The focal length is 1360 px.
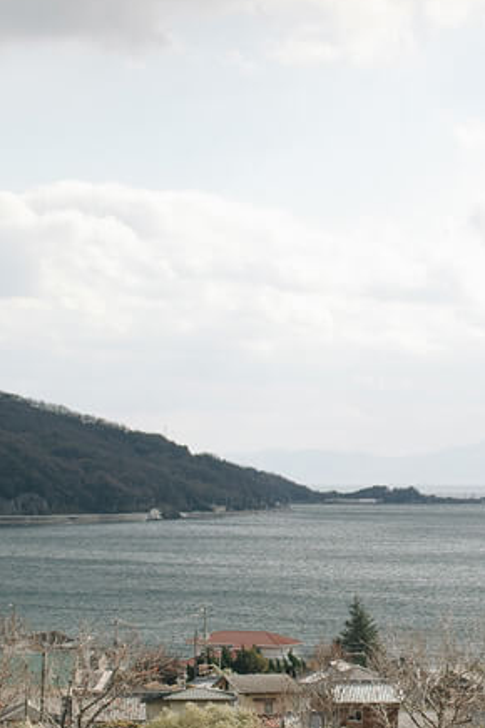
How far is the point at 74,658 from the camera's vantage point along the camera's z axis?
7991cm

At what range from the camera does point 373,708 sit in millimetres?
74590

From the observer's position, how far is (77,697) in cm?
7043

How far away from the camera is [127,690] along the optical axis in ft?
246

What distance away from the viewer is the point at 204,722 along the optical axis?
52.2 meters

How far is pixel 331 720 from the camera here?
228 ft

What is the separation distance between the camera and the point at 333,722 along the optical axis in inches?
2790

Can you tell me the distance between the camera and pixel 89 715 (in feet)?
236

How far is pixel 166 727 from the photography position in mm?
52240
